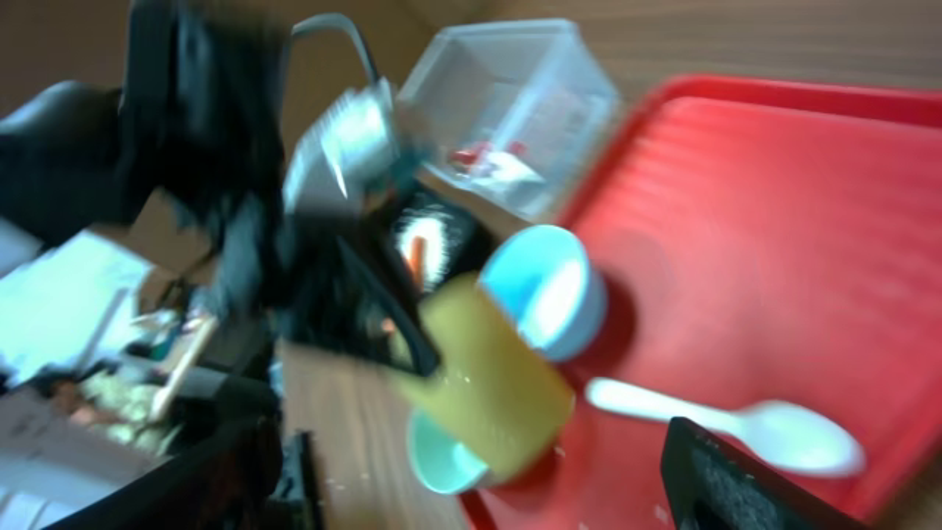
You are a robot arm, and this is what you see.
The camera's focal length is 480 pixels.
To line up with the red tray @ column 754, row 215, the gripper must shift right.
Aiming the tool tip at the spoon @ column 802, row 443 without moving forward requires 18 cm right and 12 cm down.
Projected onto the approach axis, the distance from the fingertips to the spoon comes to 12 cm.
The camera depth at the red tray is 32 cm.
